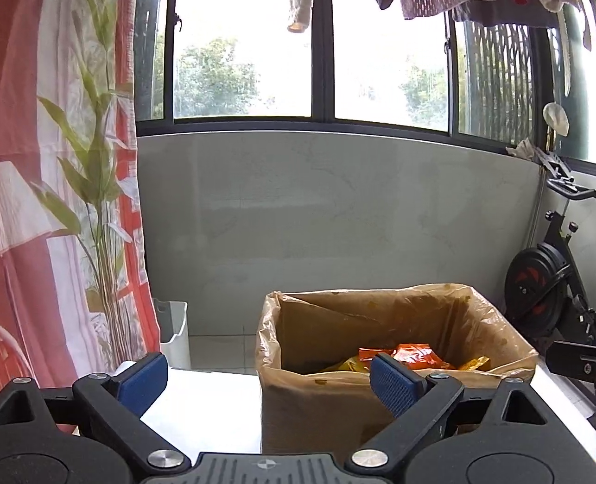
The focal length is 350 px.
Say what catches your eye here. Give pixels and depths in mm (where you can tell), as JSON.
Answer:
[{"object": "white bin", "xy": [179, 332]}, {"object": "cardboard box", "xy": [311, 407], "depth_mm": 291}, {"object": "white table", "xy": [204, 402], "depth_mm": 541}]

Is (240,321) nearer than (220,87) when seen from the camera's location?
No

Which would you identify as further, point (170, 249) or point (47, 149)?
point (170, 249)

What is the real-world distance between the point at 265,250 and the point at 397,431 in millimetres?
1557

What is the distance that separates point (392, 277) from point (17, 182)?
1.674m

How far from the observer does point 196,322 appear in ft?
5.490

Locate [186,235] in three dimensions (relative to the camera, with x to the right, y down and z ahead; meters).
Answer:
(-0.509, -0.037, 1.538)

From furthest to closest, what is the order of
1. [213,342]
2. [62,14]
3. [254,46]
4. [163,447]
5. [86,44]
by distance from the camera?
[213,342], [254,46], [86,44], [62,14], [163,447]

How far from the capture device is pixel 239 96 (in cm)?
155.3

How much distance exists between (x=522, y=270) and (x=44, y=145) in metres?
2.035

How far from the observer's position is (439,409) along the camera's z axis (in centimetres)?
7.7

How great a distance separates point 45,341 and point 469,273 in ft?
6.508

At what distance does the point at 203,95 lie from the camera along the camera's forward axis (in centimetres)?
152.1

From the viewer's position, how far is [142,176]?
1436 millimetres

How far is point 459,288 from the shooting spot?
0.482m

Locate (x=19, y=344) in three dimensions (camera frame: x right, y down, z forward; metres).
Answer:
(-0.388, 0.135, 0.355)

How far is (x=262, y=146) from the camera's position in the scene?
1489 mm

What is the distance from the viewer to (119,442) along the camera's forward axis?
0.060m
